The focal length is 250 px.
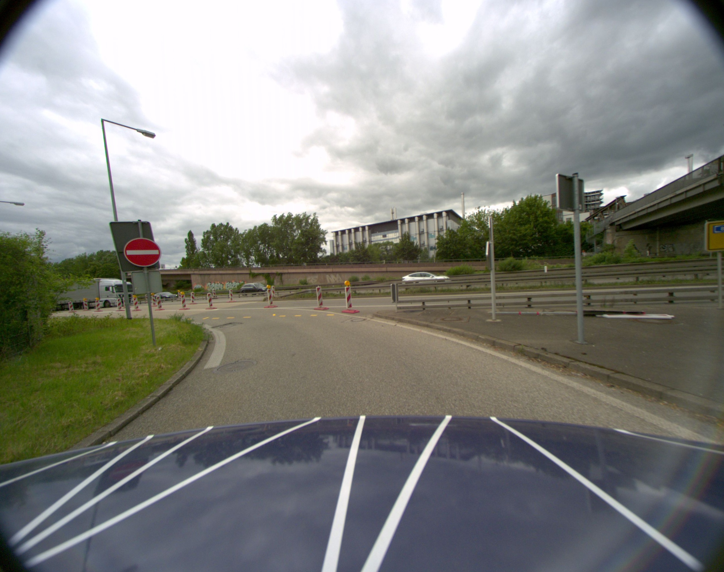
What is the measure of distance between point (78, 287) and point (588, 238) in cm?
5616

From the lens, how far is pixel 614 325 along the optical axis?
6.22 m

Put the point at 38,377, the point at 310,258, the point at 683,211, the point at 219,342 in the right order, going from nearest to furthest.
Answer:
the point at 38,377 < the point at 219,342 < the point at 683,211 < the point at 310,258

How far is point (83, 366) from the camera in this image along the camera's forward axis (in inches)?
214

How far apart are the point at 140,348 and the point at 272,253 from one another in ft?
247

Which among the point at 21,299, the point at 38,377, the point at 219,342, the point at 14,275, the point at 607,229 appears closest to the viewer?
the point at 38,377

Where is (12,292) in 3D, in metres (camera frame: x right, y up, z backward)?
(-7.92, -0.07, -5.73)

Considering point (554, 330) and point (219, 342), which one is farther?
point (219, 342)

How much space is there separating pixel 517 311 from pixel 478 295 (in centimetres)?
530

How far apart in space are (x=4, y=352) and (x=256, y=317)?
8.79 metres

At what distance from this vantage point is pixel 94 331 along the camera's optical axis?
471 inches

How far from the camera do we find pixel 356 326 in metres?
9.35

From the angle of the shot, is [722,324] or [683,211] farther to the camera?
[683,211]

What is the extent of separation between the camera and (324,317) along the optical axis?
1225cm

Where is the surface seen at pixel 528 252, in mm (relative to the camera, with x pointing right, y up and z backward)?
(30736, 6847, -47486)

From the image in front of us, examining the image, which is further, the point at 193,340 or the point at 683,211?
the point at 683,211

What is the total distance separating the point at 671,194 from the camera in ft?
79.1

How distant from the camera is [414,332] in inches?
303

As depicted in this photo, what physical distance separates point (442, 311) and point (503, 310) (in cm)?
237

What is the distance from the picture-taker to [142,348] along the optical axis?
23.6 ft

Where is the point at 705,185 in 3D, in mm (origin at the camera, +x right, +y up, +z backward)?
(27017, 8124, -20061)

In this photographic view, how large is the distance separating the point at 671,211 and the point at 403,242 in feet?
110

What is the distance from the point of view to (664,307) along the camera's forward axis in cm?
840
